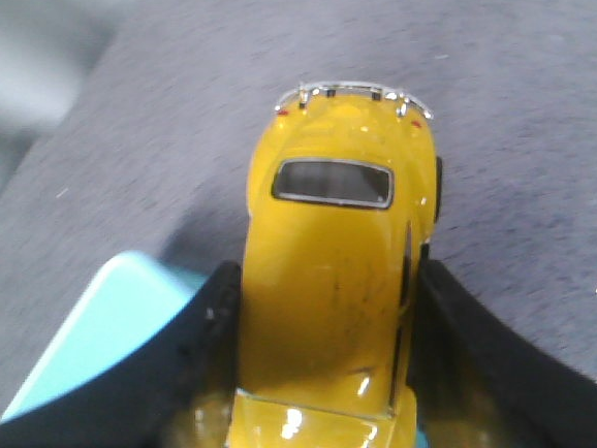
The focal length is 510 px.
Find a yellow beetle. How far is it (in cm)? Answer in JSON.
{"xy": [344, 180], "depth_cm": 10.3}
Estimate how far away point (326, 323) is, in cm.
9.6
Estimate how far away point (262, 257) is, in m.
0.100
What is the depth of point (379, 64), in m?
0.316
